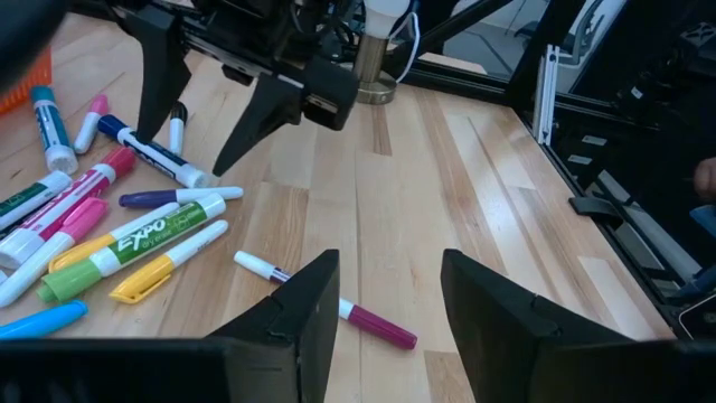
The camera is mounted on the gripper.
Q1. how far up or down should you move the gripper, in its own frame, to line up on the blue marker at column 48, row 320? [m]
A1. down: 0.07 m

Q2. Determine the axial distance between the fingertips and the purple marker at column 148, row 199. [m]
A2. 0.16 m

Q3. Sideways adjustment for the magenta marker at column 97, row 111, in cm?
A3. left: 26 cm

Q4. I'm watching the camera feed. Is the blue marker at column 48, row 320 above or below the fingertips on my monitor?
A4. below

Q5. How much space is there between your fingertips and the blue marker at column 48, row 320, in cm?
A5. 20 cm

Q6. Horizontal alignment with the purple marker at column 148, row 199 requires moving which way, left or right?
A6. left

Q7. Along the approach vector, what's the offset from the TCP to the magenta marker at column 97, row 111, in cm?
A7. 25 cm

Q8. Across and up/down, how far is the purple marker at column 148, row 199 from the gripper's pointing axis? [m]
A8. left: 0.17 m, then down: 0.03 m

